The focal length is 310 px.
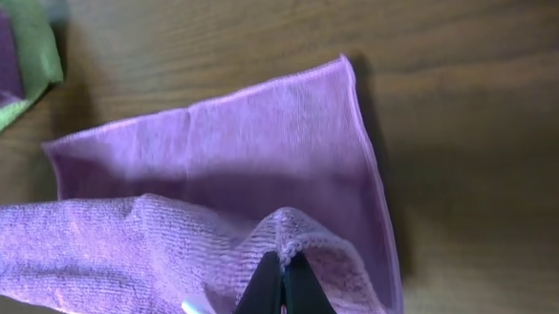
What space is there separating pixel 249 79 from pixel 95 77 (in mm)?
195

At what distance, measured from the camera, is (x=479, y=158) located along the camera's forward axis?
15.7 centimetres

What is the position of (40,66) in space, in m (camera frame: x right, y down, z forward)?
(-0.267, -0.102, 0.344)

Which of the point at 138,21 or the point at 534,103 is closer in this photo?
the point at 534,103

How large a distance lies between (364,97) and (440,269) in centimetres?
10.4

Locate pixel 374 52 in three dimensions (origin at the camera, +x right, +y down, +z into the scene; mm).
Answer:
(59, -65, 195)

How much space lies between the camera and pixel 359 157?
179 millimetres

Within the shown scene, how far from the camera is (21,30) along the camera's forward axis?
0.340 metres

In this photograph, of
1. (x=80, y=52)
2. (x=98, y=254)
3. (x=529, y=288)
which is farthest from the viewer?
(x=80, y=52)

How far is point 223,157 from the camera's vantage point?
222mm

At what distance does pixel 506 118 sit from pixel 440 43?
0.056 meters

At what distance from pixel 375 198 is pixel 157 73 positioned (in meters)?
0.219

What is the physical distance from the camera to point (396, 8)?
7.68 inches

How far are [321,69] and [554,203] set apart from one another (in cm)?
14.1

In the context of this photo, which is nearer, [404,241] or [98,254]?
[404,241]

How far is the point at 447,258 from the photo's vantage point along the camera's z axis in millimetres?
153

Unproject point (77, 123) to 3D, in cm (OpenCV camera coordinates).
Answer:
(-20.8, -3.5, 31.7)

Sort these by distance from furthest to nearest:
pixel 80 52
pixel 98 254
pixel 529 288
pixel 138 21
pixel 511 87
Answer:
1. pixel 80 52
2. pixel 138 21
3. pixel 98 254
4. pixel 511 87
5. pixel 529 288

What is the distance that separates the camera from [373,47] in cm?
19.6

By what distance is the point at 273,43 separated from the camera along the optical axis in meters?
0.231

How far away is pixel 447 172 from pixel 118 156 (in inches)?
10.14

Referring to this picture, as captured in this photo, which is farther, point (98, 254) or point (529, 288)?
point (98, 254)

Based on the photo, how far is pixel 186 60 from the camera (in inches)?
10.51
